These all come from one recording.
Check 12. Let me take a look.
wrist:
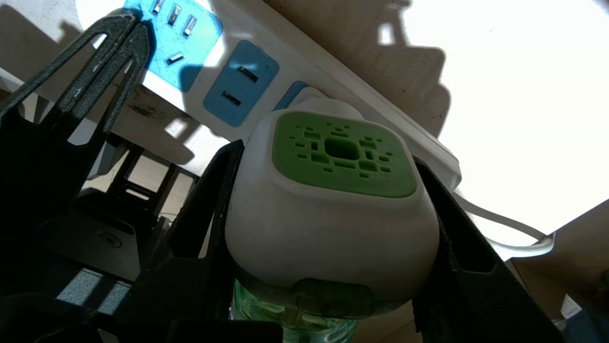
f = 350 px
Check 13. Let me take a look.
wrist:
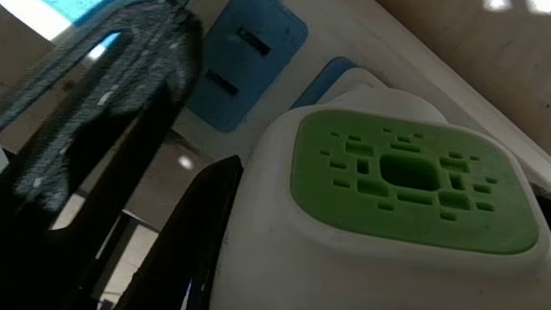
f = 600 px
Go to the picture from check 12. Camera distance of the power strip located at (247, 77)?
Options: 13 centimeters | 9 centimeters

13 centimeters

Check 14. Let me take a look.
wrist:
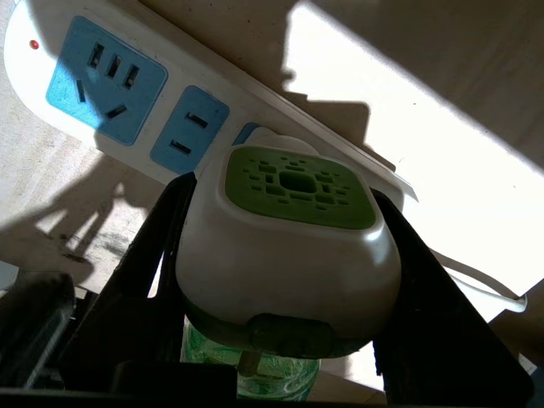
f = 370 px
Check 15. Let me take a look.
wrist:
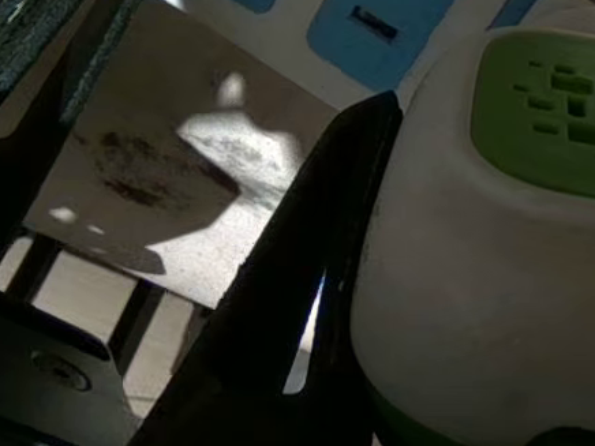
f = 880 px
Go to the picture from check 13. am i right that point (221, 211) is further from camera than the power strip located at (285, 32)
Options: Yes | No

No

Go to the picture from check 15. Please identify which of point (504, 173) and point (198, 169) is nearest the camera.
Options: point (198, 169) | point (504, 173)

point (504, 173)

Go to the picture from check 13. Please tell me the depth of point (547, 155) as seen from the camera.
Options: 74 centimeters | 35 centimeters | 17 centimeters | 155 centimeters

17 centimeters

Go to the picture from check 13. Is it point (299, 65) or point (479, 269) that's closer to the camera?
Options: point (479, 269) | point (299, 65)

point (479, 269)

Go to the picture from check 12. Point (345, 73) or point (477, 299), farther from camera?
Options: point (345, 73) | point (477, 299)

point (345, 73)

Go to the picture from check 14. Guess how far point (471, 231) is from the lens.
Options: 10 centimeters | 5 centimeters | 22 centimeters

22 centimeters

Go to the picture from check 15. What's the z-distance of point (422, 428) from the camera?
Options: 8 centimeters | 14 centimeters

8 centimeters

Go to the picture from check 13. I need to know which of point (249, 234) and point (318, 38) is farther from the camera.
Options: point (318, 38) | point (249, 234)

point (318, 38)

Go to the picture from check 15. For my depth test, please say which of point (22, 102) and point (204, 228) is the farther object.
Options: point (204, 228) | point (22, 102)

point (204, 228)

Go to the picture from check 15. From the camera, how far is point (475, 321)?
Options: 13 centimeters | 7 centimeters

7 centimeters

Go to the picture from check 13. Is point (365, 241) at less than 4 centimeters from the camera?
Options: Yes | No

No

